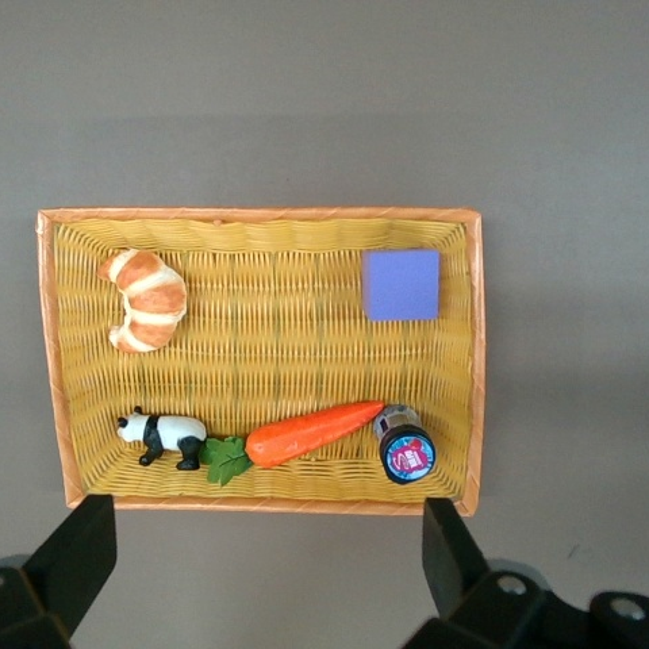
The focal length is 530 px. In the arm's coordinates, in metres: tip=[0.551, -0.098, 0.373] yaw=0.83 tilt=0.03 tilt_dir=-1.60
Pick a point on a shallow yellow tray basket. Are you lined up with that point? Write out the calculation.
Shallow yellow tray basket: pixel (275, 341)
Going straight down, the gripper lands at: (301, 351)
Error right in the image ≈ -0.026 m
Error up in the image ≈ 0.010 m
Image right, in the arm's axes = (cos(yaw), sin(yaw)) = (cos(0.83), sin(0.83)) = (0.675, 0.738)
Image up, in the arm's axes = (-sin(yaw), cos(yaw)) = (-0.738, 0.675)
Move = error right × image right + error up × image up = -0.026 × (0.675, 0.738) + 0.010 × (-0.738, 0.675) = (-0.025, -0.012) m
Goal = tip + move = (0.551, -0.098) + (-0.025, -0.012) = (0.526, -0.110) m
Distance to move = √((-0.025)² + (-0.012)²) = 0.028 m
Lined up (within 0.02 m)? 0.028 ≥ 0.02, so no
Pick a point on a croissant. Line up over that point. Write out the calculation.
Croissant: pixel (152, 287)
Going straight down, the gripper lands at: (301, 351)
Error right in the image ≈ -0.134 m
Error up in the image ≈ 0.068 m
Image right, in the arm's axes = (cos(yaw), sin(yaw)) = (cos(0.83), sin(0.83)) = (0.675, 0.738)
Image up, in the arm's axes = (-sin(yaw), cos(yaw)) = (-0.738, 0.675)
Move = error right × image right + error up × image up = -0.134 × (0.675, 0.738) + 0.068 × (-0.738, 0.675) = (-0.141, -0.053) m
Goal = tip + move = (0.551, -0.098) + (-0.141, -0.053) = (0.410, -0.151) m
Distance to move = √((-0.141)² + (-0.053)²) = 0.151 m
Lined up to begin with (within 0.02 m)? 0.151 ≥ 0.02, so no
